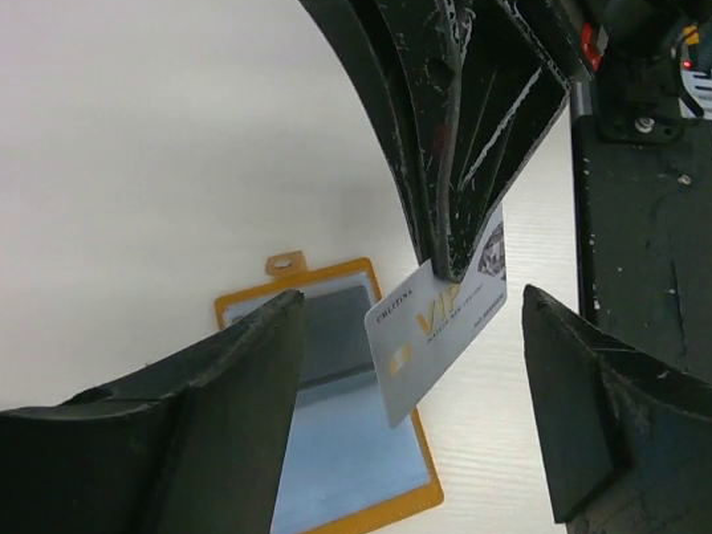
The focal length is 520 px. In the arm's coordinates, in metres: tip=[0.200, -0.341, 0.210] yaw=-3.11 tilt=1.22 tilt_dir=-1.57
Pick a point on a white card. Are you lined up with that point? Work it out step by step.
White card: at (430, 320)
Where the gripper would land if lowered vertically: (405, 319)
Error right in the image ≈ 0.010 m
Error up in the image ≈ 0.003 m
Image right, in the arm's axes = (cos(yaw), sin(yaw)) = (cos(-3.11), sin(-3.11)) = (-1.000, -0.032)
Image up, in the arm's axes = (-sin(yaw), cos(yaw)) = (0.032, -1.000)
Move = error right × image right + error up × image up = 0.010 × (-1.000, -0.032) + 0.003 × (0.032, -1.000) = (-0.010, -0.003) m
Target = tip + move = (0.200, -0.341) + (-0.010, -0.003) = (0.190, -0.344) m
Distance to move = √((-0.010)² + (-0.003)²) = 0.010 m
Lined up (within 0.02 m)? 0.010 < 0.02, so yes
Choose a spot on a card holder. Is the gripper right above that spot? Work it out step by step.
Card holder: at (356, 476)
Where the gripper would land if lowered vertically: (405, 319)
Error right in the image ≈ -0.018 m
Error up in the image ≈ -0.062 m
Image right, in the arm's axes = (cos(yaw), sin(yaw)) = (cos(-3.11), sin(-3.11)) = (-1.000, -0.032)
Image up, in the arm's axes = (-sin(yaw), cos(yaw)) = (0.032, -1.000)
Move = error right × image right + error up × image up = -0.018 × (-1.000, -0.032) + (-0.062) × (0.032, -1.000) = (0.016, 0.063) m
Target = tip + move = (0.200, -0.341) + (0.016, 0.063) = (0.216, -0.278) m
Distance to move = √(0.016² + 0.063²) = 0.065 m
Lined up (within 0.02 m)? 0.065 ≥ 0.02, so no
